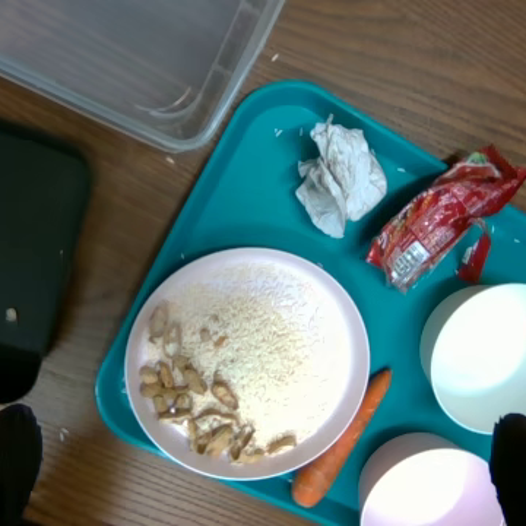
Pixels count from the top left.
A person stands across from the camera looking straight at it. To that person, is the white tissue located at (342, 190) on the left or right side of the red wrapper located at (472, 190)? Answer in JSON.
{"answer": "right"}
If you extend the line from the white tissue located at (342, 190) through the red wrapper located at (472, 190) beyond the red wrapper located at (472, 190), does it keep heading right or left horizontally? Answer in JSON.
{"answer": "right"}
